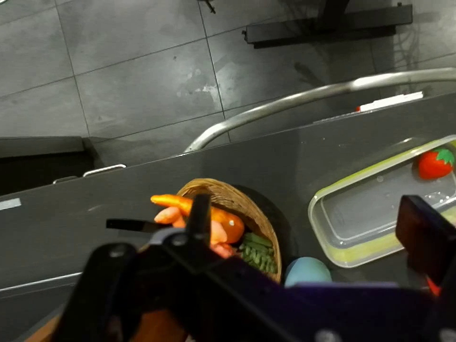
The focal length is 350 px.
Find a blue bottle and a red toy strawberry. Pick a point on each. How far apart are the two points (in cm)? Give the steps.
Blue bottle: at (308, 271), depth ≈ 49.6 cm
Red toy strawberry: at (433, 165), depth ≈ 49.0 cm
Offset in the image plane ≈ 23.2 cm
Depth offset = 49.6 - 49.0 = 0.6 cm
Straight-line distance = √(offset in the image plane² + depth offset²) = √(23.2² + 0.6²) = 23.2 cm
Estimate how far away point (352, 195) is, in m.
0.547
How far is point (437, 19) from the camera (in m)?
1.212
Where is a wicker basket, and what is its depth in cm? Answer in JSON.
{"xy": [247, 210], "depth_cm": 49.6}
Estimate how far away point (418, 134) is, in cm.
52.1
